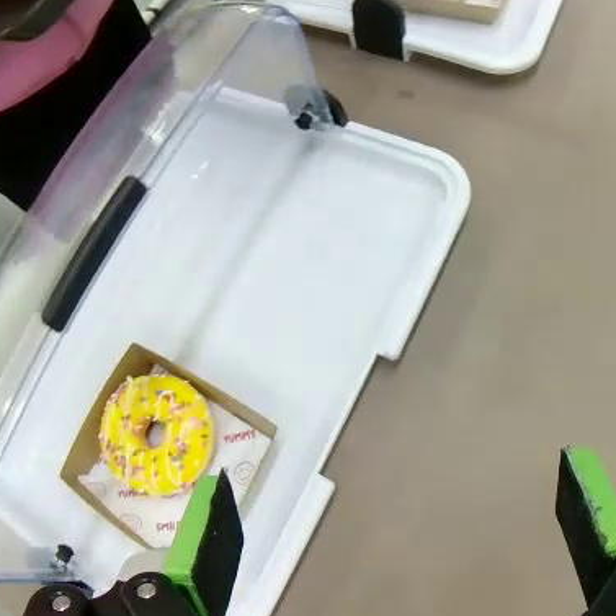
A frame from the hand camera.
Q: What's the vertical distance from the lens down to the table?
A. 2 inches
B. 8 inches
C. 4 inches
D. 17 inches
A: D
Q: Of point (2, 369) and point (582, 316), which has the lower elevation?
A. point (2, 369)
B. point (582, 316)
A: B
